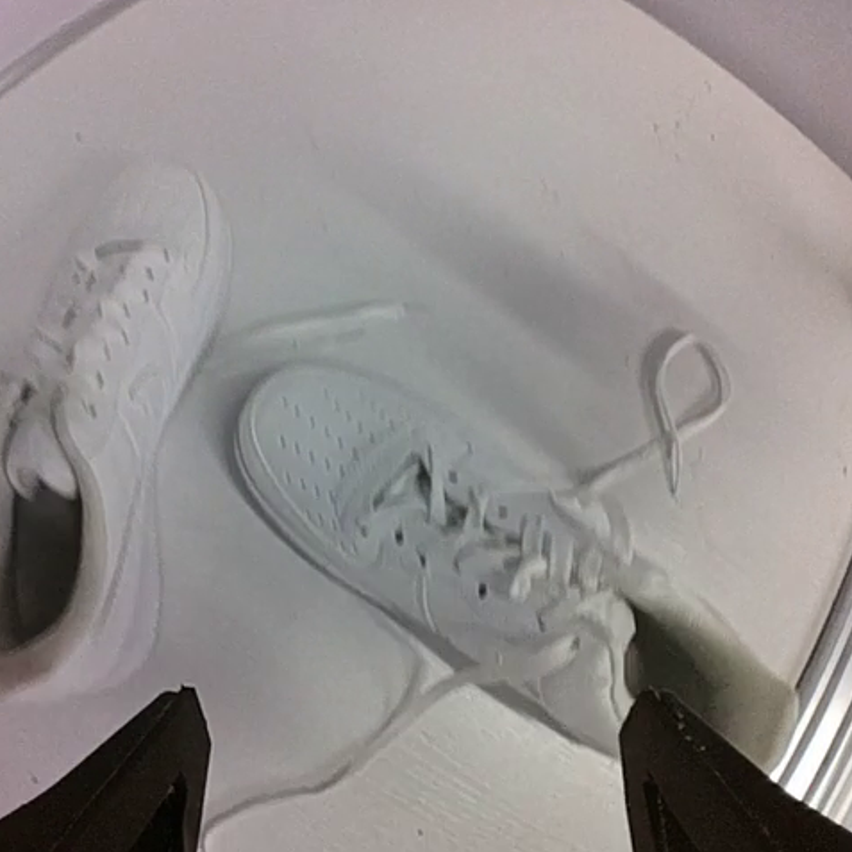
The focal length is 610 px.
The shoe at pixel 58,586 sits 20.4cm from the camera.
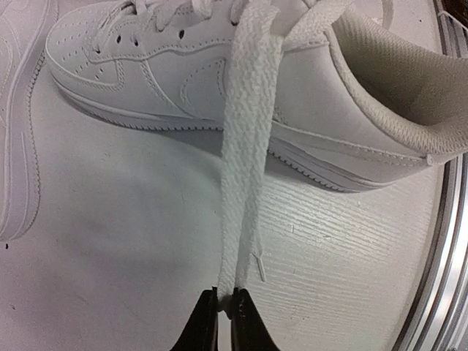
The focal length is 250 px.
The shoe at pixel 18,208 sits 13.7cm from the camera.
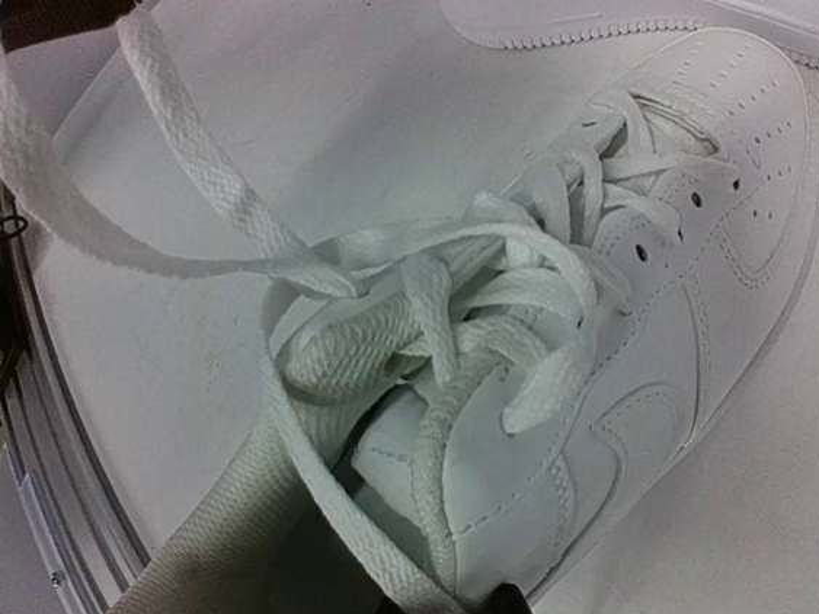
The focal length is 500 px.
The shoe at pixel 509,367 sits 7.9cm from the camera.
